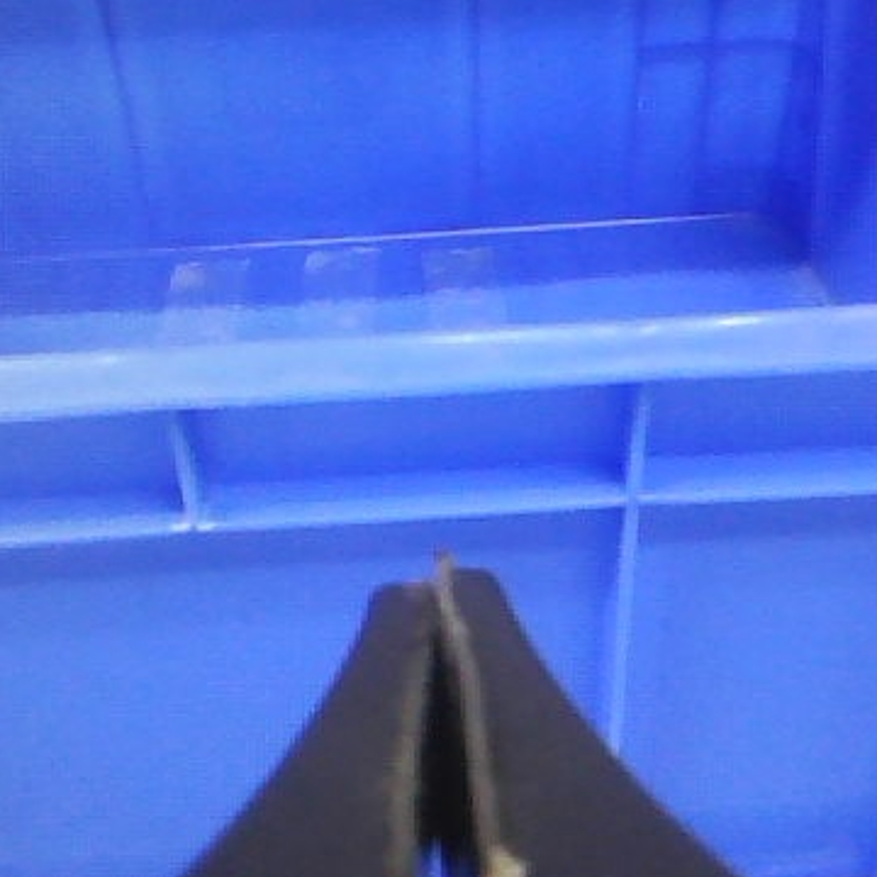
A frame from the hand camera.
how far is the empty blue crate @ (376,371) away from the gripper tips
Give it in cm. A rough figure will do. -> 5
